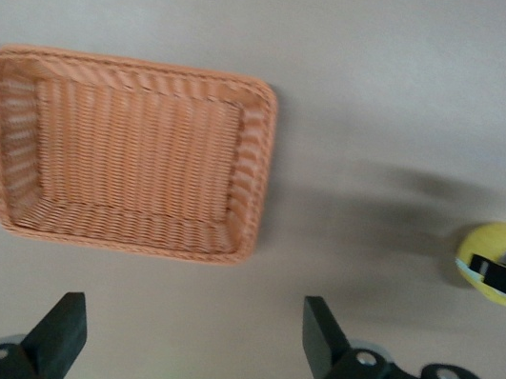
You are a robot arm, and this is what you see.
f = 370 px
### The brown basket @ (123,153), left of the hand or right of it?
left

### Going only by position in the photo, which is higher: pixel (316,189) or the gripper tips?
pixel (316,189)

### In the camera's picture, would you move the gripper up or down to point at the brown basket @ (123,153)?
up

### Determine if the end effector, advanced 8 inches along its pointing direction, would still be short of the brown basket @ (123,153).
yes

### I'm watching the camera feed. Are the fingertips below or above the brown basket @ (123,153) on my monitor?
below

